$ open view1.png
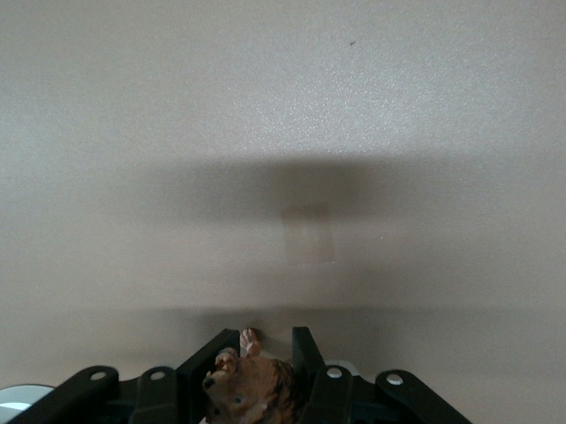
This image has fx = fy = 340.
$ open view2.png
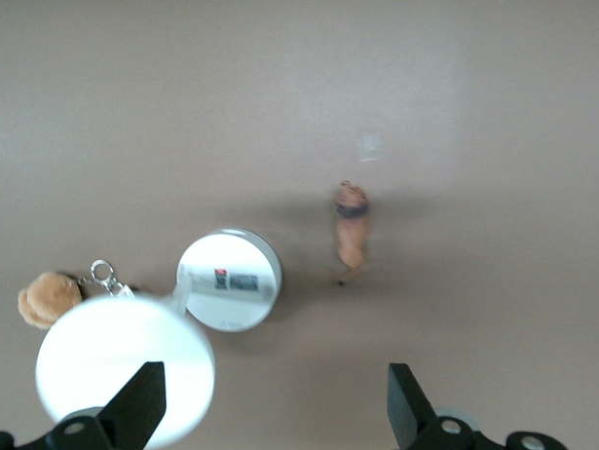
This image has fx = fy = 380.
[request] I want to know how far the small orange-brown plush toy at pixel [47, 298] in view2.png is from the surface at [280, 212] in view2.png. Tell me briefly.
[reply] Close to 0.304 m.
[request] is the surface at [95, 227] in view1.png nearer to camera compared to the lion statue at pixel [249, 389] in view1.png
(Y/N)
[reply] N
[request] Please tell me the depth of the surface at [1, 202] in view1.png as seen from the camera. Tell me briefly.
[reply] About 0.183 m.
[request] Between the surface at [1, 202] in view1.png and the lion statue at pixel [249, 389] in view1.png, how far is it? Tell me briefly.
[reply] Just about 0.168 m.
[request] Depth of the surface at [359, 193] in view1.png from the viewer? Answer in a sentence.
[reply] I'd estimate 0.161 m.
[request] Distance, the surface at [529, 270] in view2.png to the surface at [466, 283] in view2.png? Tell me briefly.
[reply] Roughly 0.071 m.
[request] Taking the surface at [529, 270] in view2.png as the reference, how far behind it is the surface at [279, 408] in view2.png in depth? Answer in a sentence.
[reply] The surface at [279, 408] in view2.png is farther by 0.073 m.
